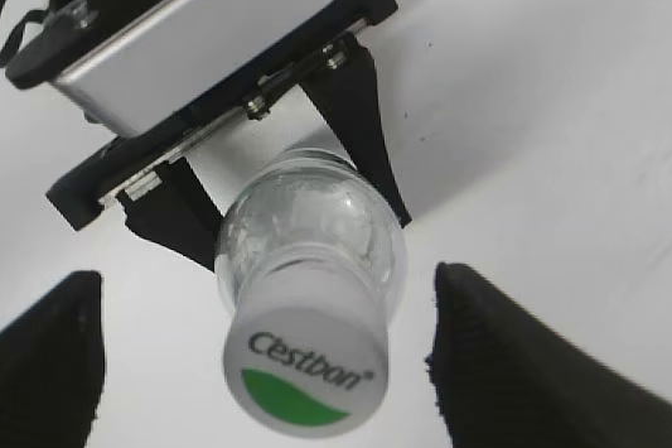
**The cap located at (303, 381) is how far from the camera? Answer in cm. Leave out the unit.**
11.5

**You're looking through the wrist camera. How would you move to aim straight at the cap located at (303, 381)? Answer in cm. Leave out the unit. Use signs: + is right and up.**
(0.6, -0.7)

